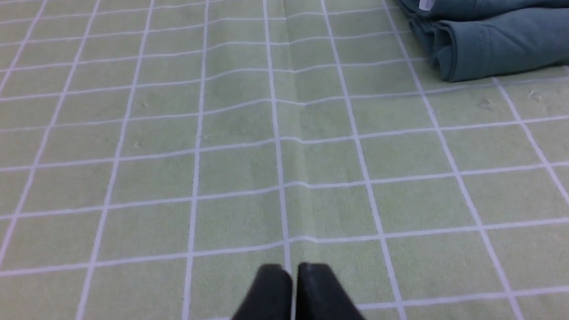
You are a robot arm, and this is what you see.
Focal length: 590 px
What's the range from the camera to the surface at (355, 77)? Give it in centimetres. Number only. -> 39.8
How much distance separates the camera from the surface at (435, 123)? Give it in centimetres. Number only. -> 35.4
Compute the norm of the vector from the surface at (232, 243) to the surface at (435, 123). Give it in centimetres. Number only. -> 14.5
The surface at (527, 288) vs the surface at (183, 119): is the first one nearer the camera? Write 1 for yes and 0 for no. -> 1
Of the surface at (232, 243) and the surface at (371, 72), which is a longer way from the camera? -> surface at (371, 72)
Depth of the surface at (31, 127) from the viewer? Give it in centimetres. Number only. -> 38.4
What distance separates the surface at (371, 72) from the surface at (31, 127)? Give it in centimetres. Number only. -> 22.7
